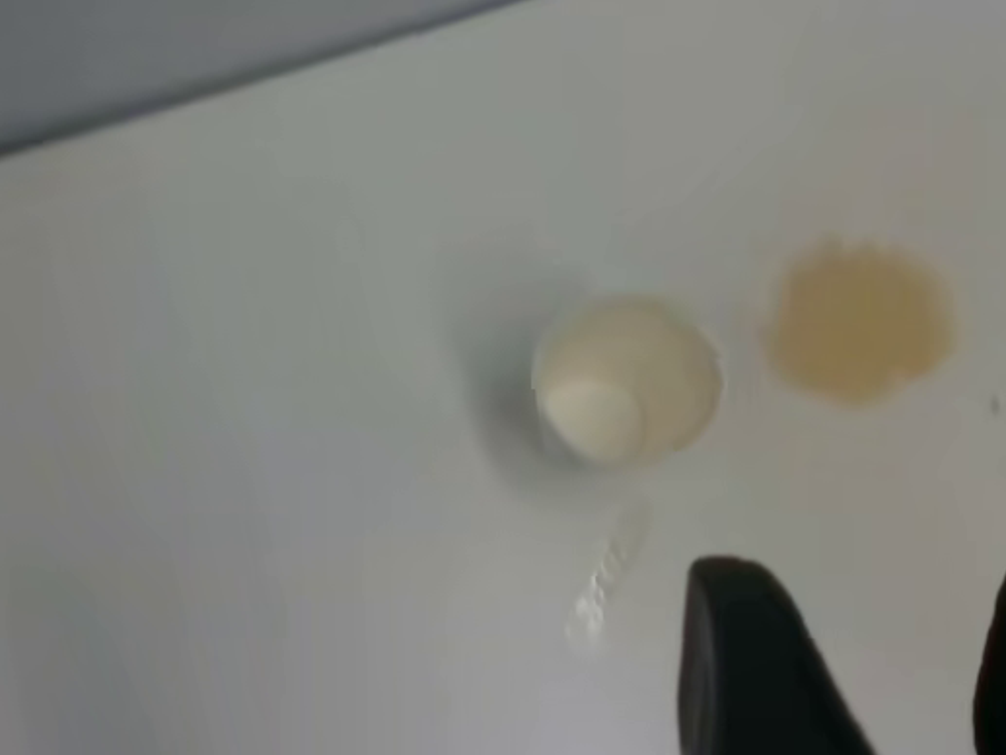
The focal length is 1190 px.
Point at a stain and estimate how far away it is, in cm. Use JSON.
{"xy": [855, 322], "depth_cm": 68.3}
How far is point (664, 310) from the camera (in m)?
0.60
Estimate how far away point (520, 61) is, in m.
0.73
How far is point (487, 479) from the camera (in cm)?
65.6
